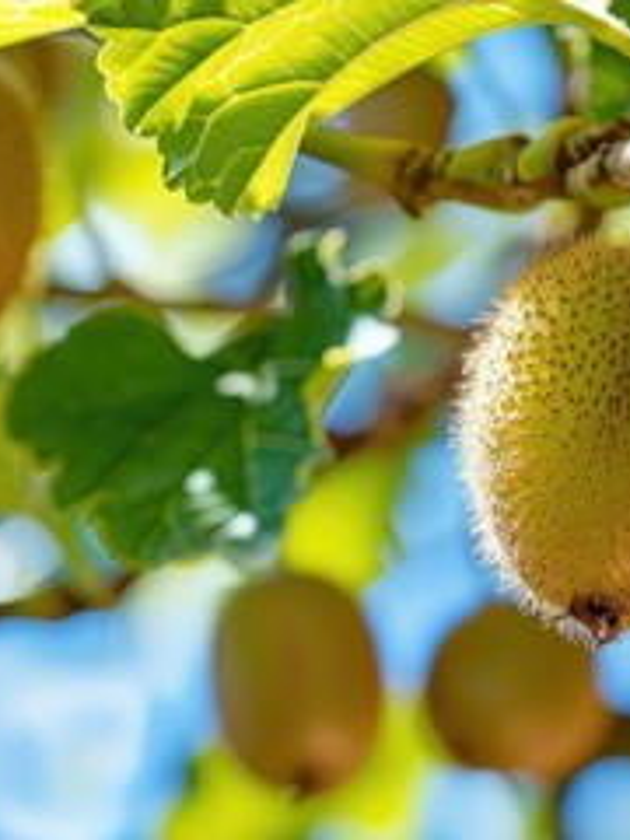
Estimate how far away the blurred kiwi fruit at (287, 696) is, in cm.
91.0
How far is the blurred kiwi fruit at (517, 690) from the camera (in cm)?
95.6
